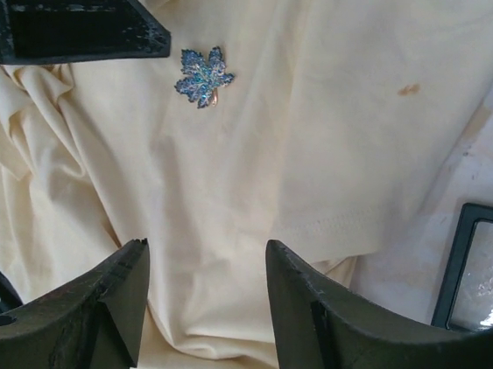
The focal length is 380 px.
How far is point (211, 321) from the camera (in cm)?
26.0
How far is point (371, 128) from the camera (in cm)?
20.3
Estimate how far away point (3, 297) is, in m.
0.391
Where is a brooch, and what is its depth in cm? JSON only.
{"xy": [203, 75], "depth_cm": 24.6}
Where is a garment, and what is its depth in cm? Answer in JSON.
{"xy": [237, 185], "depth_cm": 24.6}
